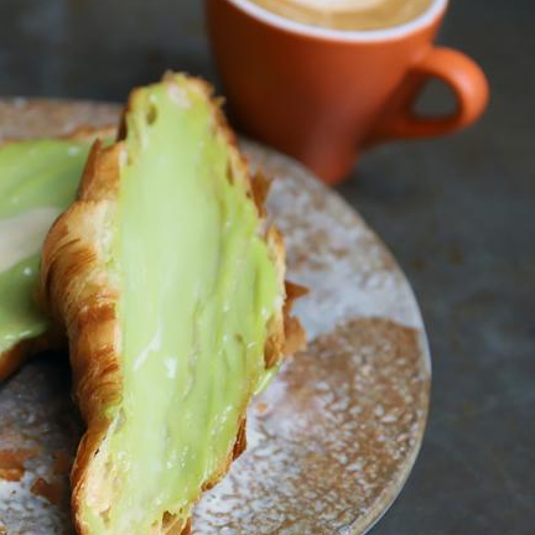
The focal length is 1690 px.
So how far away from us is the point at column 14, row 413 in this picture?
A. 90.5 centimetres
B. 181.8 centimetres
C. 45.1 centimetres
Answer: C.
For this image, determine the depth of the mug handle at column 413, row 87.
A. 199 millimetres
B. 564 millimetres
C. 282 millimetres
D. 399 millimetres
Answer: B.
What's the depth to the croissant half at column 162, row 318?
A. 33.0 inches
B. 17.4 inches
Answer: B.
